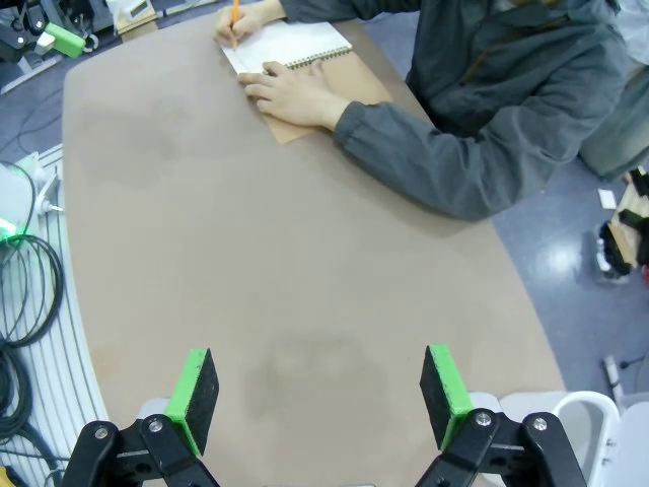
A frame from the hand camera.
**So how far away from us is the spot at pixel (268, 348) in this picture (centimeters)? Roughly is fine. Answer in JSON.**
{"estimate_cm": 43}

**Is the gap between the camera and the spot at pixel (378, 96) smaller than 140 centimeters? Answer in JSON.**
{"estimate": true}

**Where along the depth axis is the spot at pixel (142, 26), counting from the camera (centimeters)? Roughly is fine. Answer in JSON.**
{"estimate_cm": 139}

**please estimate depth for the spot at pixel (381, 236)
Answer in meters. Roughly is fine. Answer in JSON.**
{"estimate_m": 0.49}

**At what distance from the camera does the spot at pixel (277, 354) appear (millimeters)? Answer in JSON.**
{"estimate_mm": 429}

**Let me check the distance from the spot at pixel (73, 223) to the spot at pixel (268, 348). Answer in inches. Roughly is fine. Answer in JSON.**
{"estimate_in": 14}

